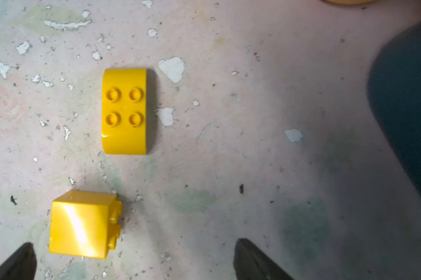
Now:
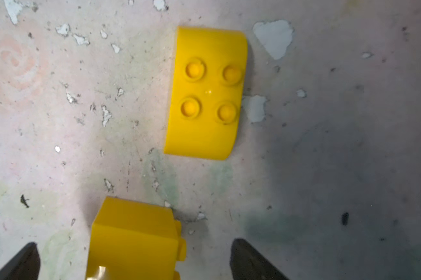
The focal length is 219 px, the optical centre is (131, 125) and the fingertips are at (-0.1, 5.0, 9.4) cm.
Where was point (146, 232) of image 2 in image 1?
[88, 203]
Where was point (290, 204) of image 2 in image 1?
[201, 182]
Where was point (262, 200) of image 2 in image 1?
[180, 181]
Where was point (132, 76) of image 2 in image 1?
[82, 104]
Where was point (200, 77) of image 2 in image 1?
[116, 99]
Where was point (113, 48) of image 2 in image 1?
[69, 87]
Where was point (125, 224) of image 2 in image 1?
[75, 200]
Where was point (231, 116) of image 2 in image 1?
[138, 121]
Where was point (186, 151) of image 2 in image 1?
[117, 150]
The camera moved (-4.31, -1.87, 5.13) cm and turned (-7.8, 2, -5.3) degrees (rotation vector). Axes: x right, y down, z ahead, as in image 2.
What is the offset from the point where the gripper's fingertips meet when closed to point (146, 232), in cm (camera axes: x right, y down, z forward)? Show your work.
Same point in image 1: (88, 203)
Lens distortion: small
With the camera's turn undone = (88, 203) rotated by (7.8, -2, 5.3) degrees = (76, 167)
Shift in x = 76 − 146 = -70 px
Pixels from centre = 76 − 131 = -55 px
Depth = (focal length × move right − pixels from centre × move ahead) / shift = (219 × (-4.31) − (-55) × 5.13) / (-70) = (-943.89 − (-282.15)) / (-70) = -661.74 / (-70) = 9.5 cm
Right of the camera ≈ 0.7 cm
Down from the camera ≈ 4.3 cm
Offset = (right, down, depth) − fingertips = (0.7, 4.3, 9.5) − (-0.1, 5.0, 9.4) = (0.8, -0.7, 0.1) cm
Between the fingers? yes
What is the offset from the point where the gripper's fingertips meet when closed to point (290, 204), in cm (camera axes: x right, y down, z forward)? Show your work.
Same point in image 1: (201, 182)
Lens distortion: small
With the camera's turn undone = (201, 182) rotated by (7.8, -2, 5.3) degrees = (187, 156)
Shift in x = 187 − 290 = -103 px
Pixels from centre = 187 − 131 = 56 px
Depth = (focal length × move right − pixels from centre × move ahead) / shift = (219 × (-4.31) − 56 × 5.13) / (-103) = (-943.89 − 287.28) / (-103) = -1231.17 / (-103) = 12.0 cm
Right of the camera ≈ 8.8 cm
Down from the camera ≈ 4.0 cm
Offset = (right, down, depth) − fingertips = (8.8, 4.0, 12.0) − (-0.1, 5.0, 9.4) = (8.9, -1.0, 2.6) cm
Between the fingers? no
